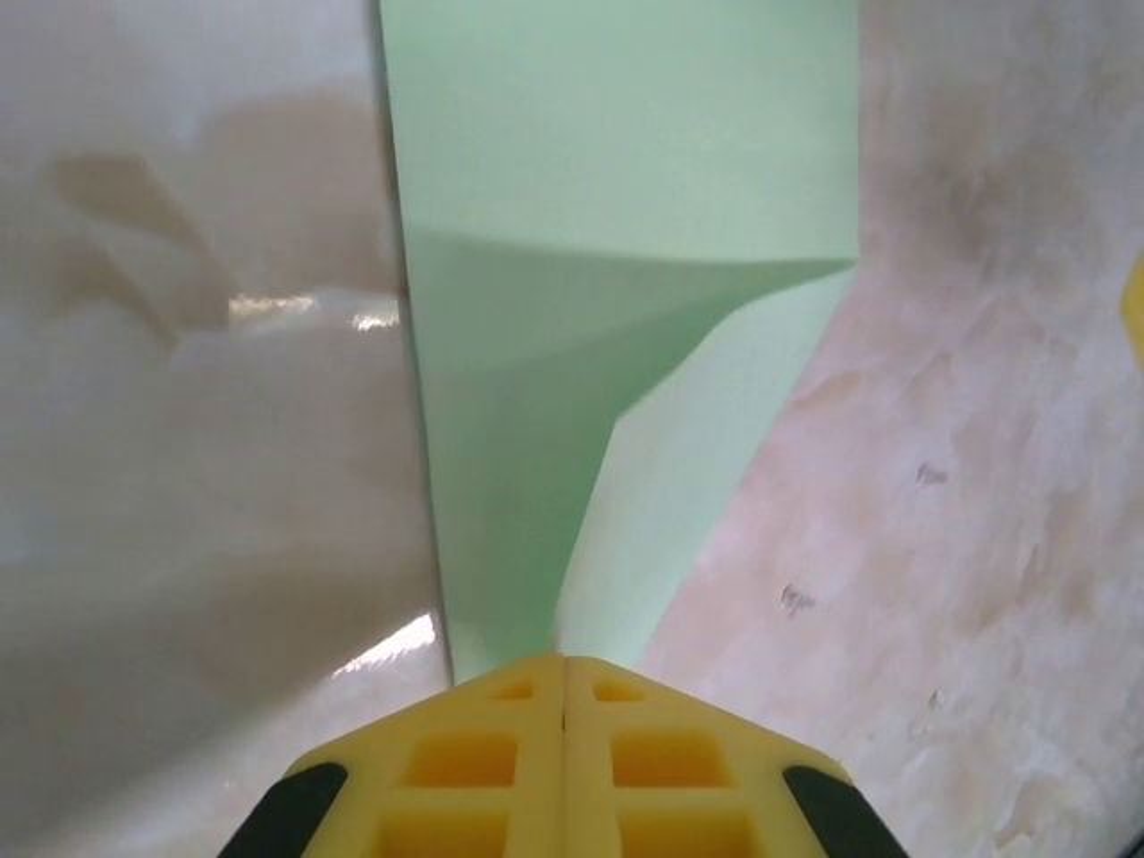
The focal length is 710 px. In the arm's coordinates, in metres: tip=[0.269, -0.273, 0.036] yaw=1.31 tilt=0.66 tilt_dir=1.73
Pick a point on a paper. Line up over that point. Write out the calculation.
Paper: at (608, 267)
Going straight down, the gripper lands at: (480, 624)
Error right in the image ≈ 0.024 m
Error up in the image ≈ 0.056 m
Image right, in the arm's axes = (cos(yaw), sin(yaw)) = (cos(1.31), sin(1.31)) = (0.258, 0.966)
Image up, in the arm's axes = (-sin(yaw), cos(yaw)) = (-0.966, 0.258)
Move = error right × image right + error up × image up = 0.024 × (0.258, 0.966) + 0.056 × (-0.966, 0.258) = (-0.048, 0.038) m
Target = tip + move = (0.269, -0.273) + (-0.048, 0.038) = (0.221, -0.235) m
Length of the move = √((-0.048)² + 0.038²) = 0.061 m
Lined up before moving (within 0.02 m)? 0.061 ≥ 0.02, so no
